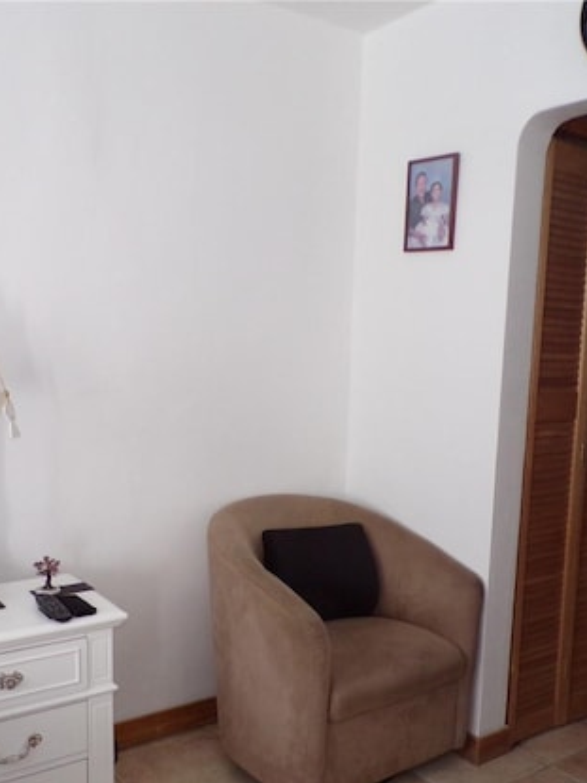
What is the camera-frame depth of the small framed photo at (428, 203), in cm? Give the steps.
Edges: (434, 156), (428, 252)
True span across the line of sight ≈ 30.1 cm
Span in pixels = √((434 − 428)² + (252 − 156)²) = 96 px
Focal length ≈ 830 px
Depth = focal length × true span ÷ span in pixels = 830 × 30.1 ÷ 96 = 260.2 cm
